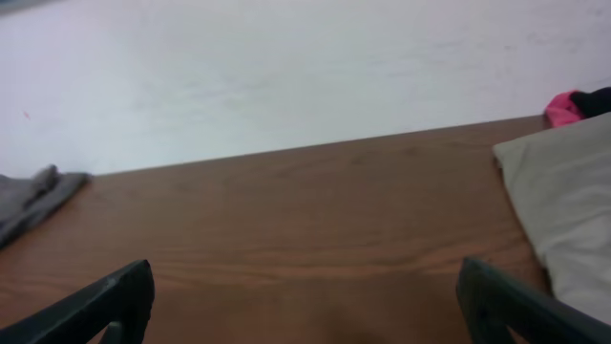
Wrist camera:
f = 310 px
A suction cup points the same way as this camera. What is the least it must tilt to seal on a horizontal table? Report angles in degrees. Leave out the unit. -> 60
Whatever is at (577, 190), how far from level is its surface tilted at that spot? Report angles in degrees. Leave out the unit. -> 19
